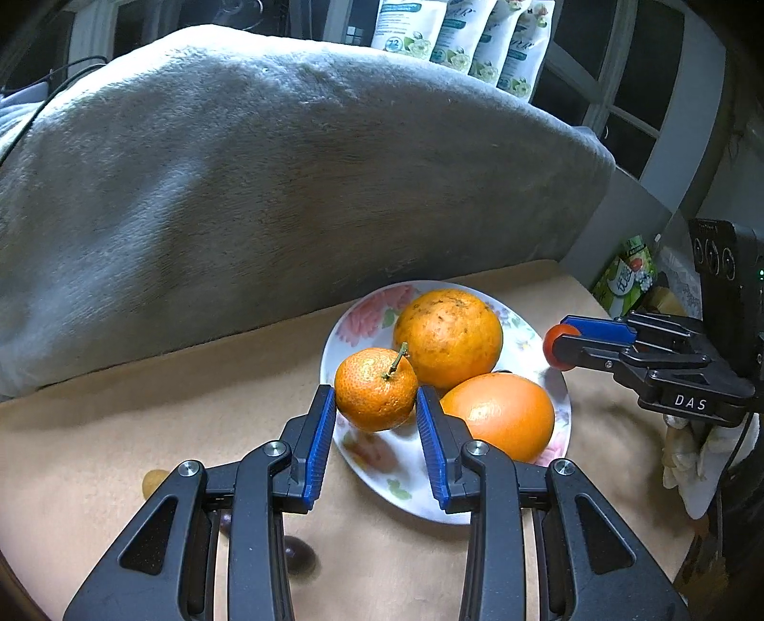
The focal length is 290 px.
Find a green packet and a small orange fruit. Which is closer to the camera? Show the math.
Green packet: pixel (614, 292), depth ≈ 55.3 cm
Small orange fruit: pixel (375, 382), depth ≈ 11.3 cm
Compare the depths: 11.3 < 55.3
Closer to the camera: small orange fruit
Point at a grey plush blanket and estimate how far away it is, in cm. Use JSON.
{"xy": [221, 182], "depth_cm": 10.5}
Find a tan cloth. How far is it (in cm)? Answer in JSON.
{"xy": [245, 406], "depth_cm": 16.8}
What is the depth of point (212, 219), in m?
0.114
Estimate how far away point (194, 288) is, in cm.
13.2
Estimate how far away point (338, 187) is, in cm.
14.2
